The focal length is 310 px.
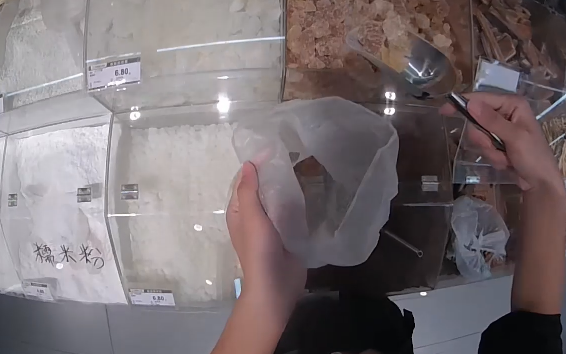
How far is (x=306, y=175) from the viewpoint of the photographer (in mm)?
534

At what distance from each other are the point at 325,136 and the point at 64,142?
0.558 m

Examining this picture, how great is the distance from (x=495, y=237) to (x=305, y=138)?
1.934 ft

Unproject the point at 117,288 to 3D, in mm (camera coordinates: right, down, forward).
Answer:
(-347, 222, 546)

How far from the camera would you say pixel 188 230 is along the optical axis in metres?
0.625

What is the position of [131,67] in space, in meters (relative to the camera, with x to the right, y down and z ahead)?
(-0.239, -0.178, 0.429)

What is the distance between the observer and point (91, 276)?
0.536 m

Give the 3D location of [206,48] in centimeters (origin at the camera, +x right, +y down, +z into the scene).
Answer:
(-13.0, -21.7, 47.9)

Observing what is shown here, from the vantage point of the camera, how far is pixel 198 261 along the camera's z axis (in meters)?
0.622

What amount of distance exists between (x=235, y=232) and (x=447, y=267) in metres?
0.680

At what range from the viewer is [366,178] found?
36.6 centimetres

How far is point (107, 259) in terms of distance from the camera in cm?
54.2

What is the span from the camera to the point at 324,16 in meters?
0.470

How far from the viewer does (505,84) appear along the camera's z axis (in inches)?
18.06

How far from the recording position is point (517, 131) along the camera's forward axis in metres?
0.228
